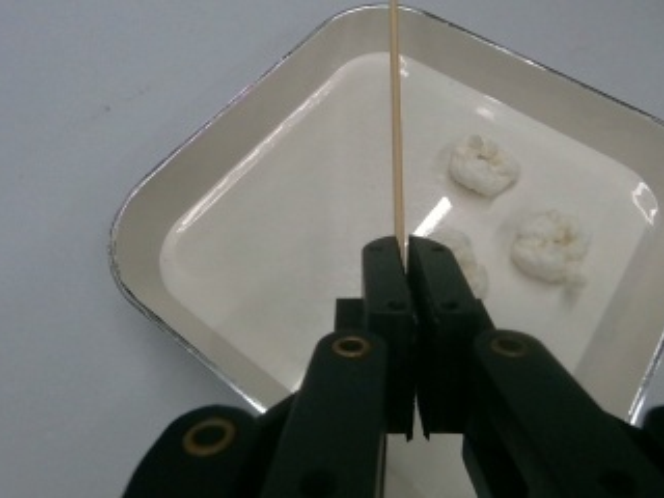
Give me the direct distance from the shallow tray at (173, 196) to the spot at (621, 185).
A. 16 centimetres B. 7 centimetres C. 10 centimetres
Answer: A
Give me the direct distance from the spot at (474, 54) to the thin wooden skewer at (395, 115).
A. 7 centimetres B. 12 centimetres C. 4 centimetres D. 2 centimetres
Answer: C
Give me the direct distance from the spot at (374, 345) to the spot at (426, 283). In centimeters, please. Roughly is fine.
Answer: 2 centimetres.
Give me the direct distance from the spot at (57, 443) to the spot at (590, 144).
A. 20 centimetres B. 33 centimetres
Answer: A
